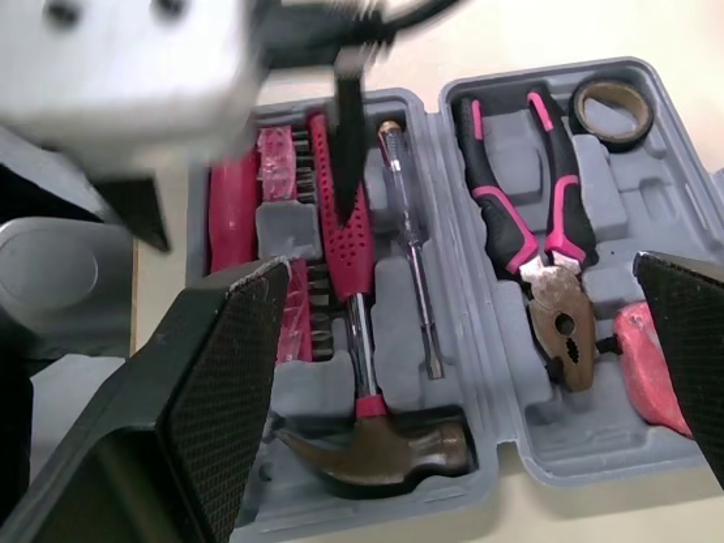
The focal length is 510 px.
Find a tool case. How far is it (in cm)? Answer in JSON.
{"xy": [650, 197], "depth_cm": 24.8}
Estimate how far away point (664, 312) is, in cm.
9.3
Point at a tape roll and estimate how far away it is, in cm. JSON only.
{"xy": [613, 93], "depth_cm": 27.4}
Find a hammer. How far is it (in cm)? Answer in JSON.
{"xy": [384, 464], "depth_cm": 19.5}
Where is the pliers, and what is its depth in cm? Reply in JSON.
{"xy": [561, 311], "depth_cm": 21.8}
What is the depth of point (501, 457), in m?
0.20
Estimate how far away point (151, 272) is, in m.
0.24
